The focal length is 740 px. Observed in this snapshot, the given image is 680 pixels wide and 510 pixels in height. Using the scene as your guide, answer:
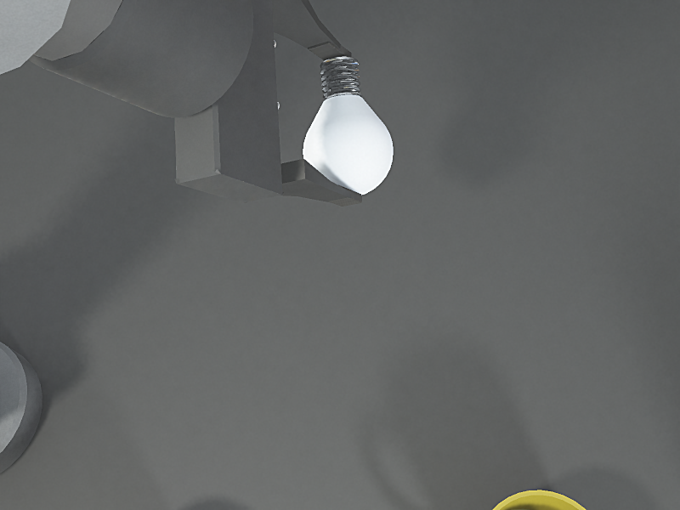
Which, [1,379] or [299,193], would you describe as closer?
[299,193]

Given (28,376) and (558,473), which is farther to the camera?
(28,376)

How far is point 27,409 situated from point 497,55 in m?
0.53

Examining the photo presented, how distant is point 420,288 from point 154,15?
396mm

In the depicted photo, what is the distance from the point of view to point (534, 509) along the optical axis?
54.0 cm

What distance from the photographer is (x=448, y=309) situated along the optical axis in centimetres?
62.0

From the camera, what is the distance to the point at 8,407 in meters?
0.58

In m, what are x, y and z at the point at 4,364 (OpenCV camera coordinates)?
(-0.267, 0.087, 0.594)

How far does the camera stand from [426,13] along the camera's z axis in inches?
29.71

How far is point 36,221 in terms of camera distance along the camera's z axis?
68.8cm

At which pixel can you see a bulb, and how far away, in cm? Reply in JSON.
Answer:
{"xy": [348, 132], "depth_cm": 45.4}

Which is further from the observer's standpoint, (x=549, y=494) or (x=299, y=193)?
(x=549, y=494)

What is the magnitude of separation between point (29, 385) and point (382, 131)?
0.35 m

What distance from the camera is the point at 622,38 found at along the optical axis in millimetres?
722

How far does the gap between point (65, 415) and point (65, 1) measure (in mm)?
456

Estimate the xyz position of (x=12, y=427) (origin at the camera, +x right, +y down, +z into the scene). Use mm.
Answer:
(-252, 133, 572)

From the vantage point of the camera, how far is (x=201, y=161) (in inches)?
13.18

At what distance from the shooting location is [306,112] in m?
0.71
